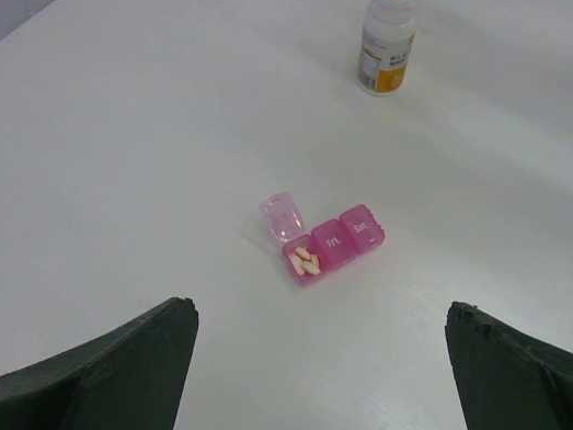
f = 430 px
(1) Reading the image line by line, starting at the top like a page of text, which of the lid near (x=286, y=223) or the small white bottle near (x=390, y=17) comes later?
Solution: the lid
(2) Scanning the gripper right-to-left across the camera view, does it line up with the small white bottle near (x=390, y=17) before or after crossing where it is now?
Solution: before
(3) Sweeping your eyes right to left across the picture, which one do you see second, the lid or the small white bottle near (x=390, y=17)?
Solution: the lid
(4) Cropping slivers off the image's lower edge, which object is lost sooner, the small white bottle near (x=390, y=17) or the lid?
Solution: the lid
